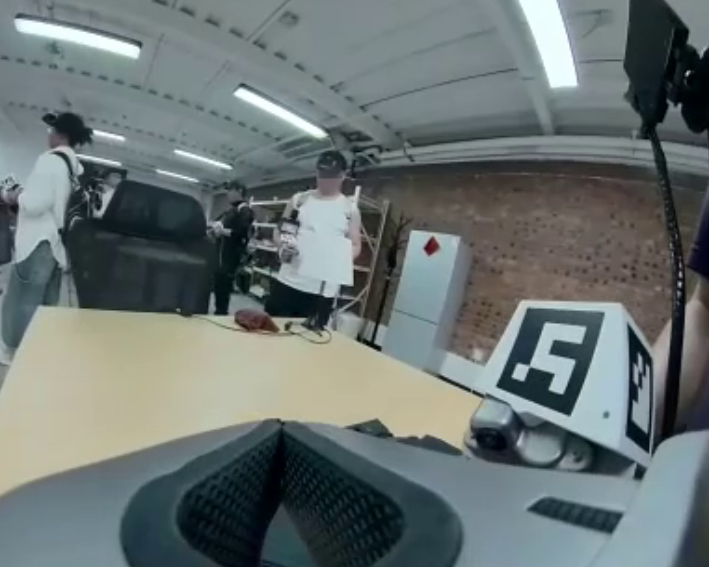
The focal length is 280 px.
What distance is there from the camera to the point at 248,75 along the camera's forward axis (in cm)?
236.2

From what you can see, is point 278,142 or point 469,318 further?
point 278,142

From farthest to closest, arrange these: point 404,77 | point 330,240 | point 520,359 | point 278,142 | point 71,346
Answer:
point 278,142 > point 404,77 > point 330,240 > point 71,346 > point 520,359

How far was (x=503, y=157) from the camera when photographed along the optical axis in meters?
2.800

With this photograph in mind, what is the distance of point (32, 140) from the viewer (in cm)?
228.2

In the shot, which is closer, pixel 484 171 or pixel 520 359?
pixel 520 359

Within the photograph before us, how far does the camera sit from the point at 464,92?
8.093 feet

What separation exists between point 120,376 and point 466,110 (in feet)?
11.600

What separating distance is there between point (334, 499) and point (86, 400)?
1.382ft

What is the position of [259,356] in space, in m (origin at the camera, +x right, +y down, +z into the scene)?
(-0.232, 0.185, 0.661)

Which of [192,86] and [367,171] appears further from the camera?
[367,171]

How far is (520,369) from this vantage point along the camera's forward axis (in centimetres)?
14.7

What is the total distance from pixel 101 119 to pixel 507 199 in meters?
6.225

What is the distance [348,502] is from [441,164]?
3.914 metres

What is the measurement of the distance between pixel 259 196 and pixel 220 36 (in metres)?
3.547

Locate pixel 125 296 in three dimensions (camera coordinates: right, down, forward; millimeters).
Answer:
(-674, 39, 656)

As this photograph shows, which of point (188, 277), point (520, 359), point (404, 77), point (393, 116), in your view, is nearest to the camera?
point (520, 359)

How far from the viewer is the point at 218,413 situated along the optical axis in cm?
37.6

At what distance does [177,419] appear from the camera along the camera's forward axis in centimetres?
32.2

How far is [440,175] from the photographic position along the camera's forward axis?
348.3cm

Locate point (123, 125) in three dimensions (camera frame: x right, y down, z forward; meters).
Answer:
(-3.873, -2.904, 3.464)

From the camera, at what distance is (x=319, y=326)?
109.1cm

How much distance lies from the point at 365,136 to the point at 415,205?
1192mm
